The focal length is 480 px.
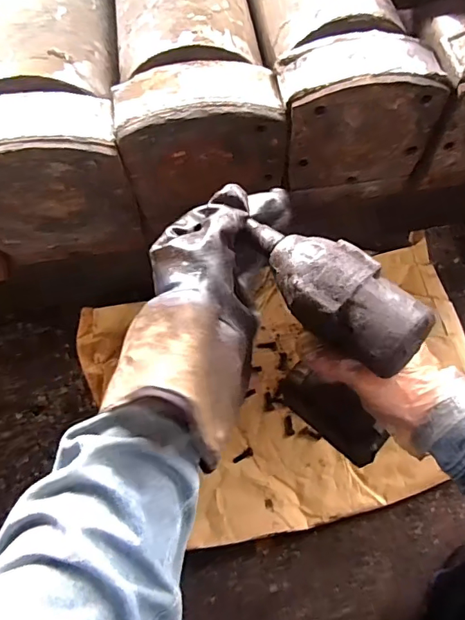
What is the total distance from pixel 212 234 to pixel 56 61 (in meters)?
0.268

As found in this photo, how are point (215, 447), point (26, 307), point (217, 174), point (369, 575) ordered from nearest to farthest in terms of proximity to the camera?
point (215, 447)
point (217, 174)
point (369, 575)
point (26, 307)

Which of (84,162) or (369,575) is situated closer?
(84,162)

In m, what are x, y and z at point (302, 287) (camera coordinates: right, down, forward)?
(0.049, -0.016, 0.329)

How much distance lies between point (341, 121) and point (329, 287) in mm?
219

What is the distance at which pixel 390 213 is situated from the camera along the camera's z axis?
1071mm

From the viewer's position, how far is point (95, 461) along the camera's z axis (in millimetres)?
292

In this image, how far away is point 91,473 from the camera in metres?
0.286

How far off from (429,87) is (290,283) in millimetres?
265

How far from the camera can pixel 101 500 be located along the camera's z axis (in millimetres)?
284

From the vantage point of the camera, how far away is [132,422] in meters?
0.308

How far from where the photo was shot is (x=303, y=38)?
47.1cm

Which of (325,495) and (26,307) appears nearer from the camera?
(325,495)

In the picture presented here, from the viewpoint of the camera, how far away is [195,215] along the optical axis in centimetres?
40.3

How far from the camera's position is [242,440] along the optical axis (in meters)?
0.795

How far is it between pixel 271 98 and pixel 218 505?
564 millimetres

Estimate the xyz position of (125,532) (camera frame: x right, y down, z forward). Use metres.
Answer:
(-0.056, 0.119, 0.278)

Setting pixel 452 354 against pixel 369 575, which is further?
pixel 452 354

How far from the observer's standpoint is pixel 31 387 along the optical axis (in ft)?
3.008

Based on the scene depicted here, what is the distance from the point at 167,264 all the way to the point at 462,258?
74.5 cm

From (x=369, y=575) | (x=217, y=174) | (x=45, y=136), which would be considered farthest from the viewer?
(x=369, y=575)

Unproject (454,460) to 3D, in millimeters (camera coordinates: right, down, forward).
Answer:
(162, 109, 346)

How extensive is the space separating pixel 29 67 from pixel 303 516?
2.222ft
